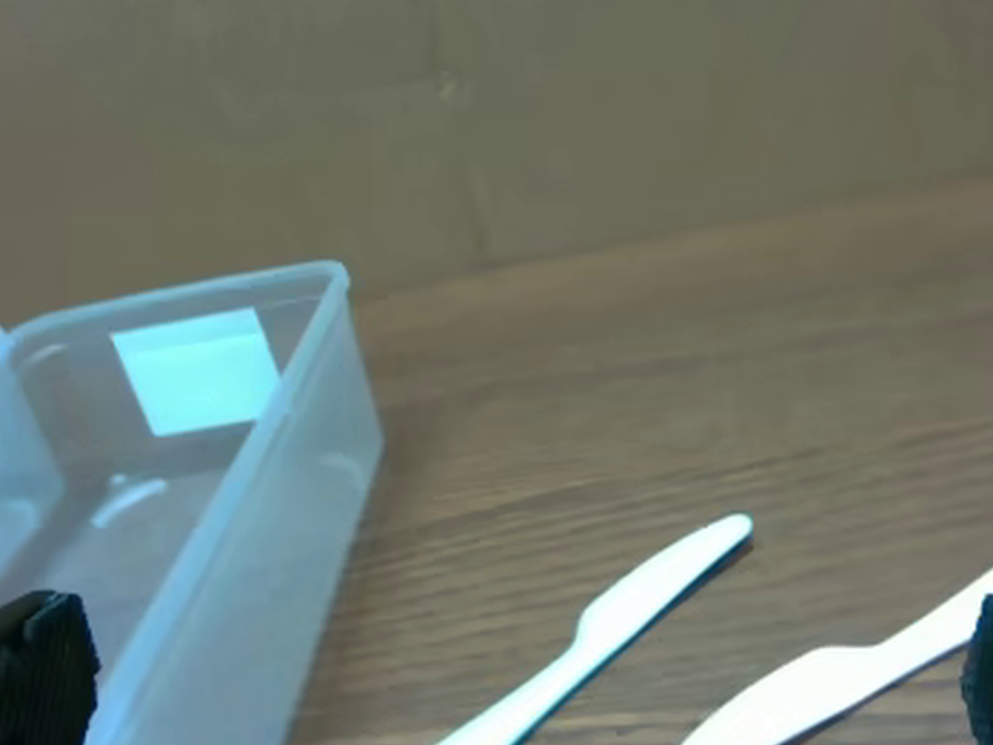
What left/right and up/down correction puts the white knife at (826,683) dead ahead of the jaws? (in centimeters) Answer in a sentence.
You'd go 9.7 cm to the right and 15.8 cm down.
The white knife at (826,683) — how far ahead of the fingertips along the approach axis? (in centimeters) Tell me briefly.
Approximately 14.5 cm.
